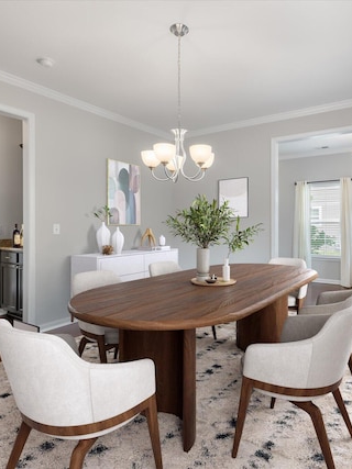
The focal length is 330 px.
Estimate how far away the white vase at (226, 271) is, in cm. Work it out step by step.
Edges: (226, 258), (226, 282)
True span ≈ 17.6 cm
Span in the image = 282 - 258 = 24 px
Depth = focal length · true span / span in the image = 330 · 17.6 / 24 = 242.0 cm
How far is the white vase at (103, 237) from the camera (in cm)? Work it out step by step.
Edges: (104, 222), (100, 252)
True span ≈ 38.7 cm
Span in the image = √((104 - 100)² + (252 - 222)²) = 30 px
Depth = focal length · true span / span in the image = 330 · 38.7 / 30 = 425.7 cm
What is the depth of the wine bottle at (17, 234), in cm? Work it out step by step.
Edges: (17, 223), (17, 247)
True span ≈ 31.6 cm
Span in the image = 247 - 223 = 24 px
Depth = focal length · true span / span in the image = 330 · 31.6 / 24 = 434.5 cm
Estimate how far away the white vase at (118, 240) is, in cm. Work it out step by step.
Edges: (117, 226), (117, 254)
True span ≈ 35.6 cm
Span in the image = 254 - 226 = 28 px
Depth = focal length · true span / span in the image = 330 · 35.6 / 28 = 419.6 cm
